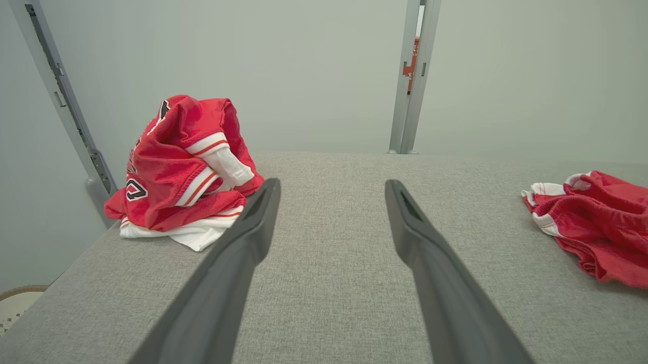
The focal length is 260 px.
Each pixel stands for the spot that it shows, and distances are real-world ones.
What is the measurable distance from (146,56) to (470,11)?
0.861 meters

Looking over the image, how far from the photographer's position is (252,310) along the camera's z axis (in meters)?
0.217

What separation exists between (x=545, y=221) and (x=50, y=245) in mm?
900

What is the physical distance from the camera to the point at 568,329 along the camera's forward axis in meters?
0.196

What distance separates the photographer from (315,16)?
0.623 m

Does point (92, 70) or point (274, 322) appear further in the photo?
point (92, 70)

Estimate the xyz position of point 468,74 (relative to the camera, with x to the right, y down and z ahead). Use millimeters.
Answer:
(395, -295, 680)

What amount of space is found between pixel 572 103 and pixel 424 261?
97.2cm

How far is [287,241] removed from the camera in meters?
0.278

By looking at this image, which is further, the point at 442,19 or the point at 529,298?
the point at 442,19

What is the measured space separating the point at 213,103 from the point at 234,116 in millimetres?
41

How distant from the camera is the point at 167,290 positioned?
9.18 inches

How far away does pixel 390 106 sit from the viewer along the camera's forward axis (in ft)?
2.417

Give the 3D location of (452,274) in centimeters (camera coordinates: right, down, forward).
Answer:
(3.3, 2.4, 6.6)

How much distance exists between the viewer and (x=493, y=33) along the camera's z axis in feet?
2.053

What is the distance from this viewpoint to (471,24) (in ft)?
2.028

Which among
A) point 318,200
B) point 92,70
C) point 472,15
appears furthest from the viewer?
point 92,70

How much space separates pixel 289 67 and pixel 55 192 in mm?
629

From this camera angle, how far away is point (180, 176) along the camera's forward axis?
0.258 meters

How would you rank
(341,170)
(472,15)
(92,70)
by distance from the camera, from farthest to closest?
1. (92,70)
2. (472,15)
3. (341,170)

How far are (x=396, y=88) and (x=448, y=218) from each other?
51.2cm

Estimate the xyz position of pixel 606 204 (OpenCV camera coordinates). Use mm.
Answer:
(292, 24, 250)

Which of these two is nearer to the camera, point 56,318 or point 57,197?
point 56,318
